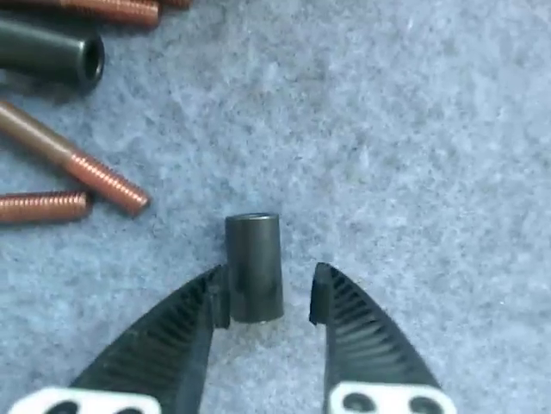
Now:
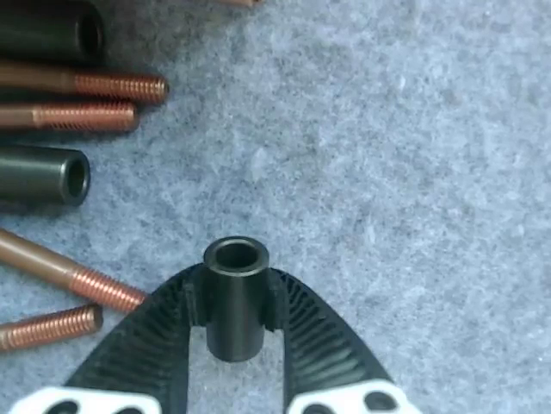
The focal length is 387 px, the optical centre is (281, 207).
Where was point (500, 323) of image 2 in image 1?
[469, 265]
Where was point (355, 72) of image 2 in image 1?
[369, 10]
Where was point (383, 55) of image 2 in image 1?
[396, 1]
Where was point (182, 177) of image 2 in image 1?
[194, 82]
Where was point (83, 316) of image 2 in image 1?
[74, 199]
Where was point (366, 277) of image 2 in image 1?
[354, 203]
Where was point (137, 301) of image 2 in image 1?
[132, 190]
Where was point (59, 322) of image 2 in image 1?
[50, 201]
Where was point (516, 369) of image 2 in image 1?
[479, 311]
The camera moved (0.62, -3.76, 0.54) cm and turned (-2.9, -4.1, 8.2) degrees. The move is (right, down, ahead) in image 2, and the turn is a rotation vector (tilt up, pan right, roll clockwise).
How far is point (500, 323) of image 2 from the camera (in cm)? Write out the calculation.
Match in image 1: (469, 265)
Lens distortion: small
Without the rotation = (469, 265) rotated by (2.9, 4.1, -8.2) degrees = (509, 217)
Disparity in y = 217 - 323 = -106 px
Pixels from centre = 217 - 207 = 10 px
Depth = (focal length * move down - pixels from centre * move ahead) / disparity = (387 * (-3.76) - 10 * 0.54) / (-106) = (-1455.12 - 5.4) / (-106) = -1460.52 / (-106) = 13.8 cm
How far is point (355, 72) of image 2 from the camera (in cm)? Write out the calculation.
Match in image 1: (369, 10)
Lens distortion: small
Without the rotation = (369, 10) rotated by (2.9, 4.1, -8.2) degrees = (370, -32)
Disparity in y = -32 - 72 = -104 px
Pixels from centre = -32 - 207 = -239 px
Depth = (focal length * move down - pixels from centre * move ahead) / disparity = (387 * (-3.76) - (-239) * 0.54) / (-104) = (-1455.12 - (-129.06)) / (-104) = -1326.06 / (-104) = 12.8 cm
